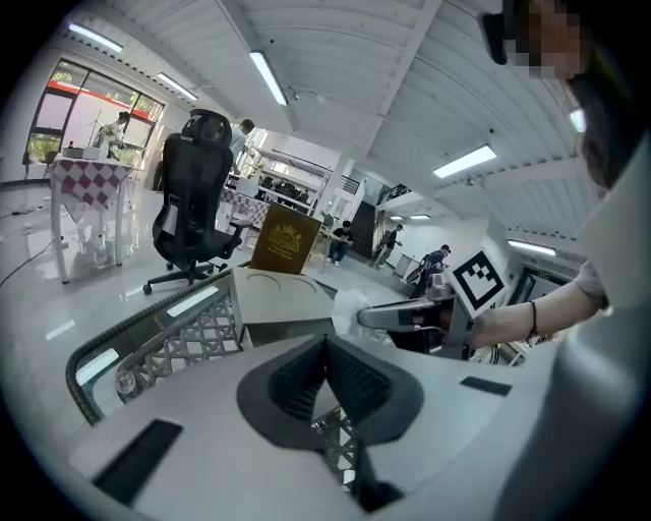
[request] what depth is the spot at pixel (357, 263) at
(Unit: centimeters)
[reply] about 392.4 cm
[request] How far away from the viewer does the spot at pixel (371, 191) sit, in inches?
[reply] about 213.7 in
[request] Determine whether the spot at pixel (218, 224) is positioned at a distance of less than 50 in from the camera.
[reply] no
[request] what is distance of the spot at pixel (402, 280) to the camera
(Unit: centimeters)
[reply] about 407.1 cm
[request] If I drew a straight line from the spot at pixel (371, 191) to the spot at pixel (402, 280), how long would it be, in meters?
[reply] about 3.485 m
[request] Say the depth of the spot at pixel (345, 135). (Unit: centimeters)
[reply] about 281.9 cm
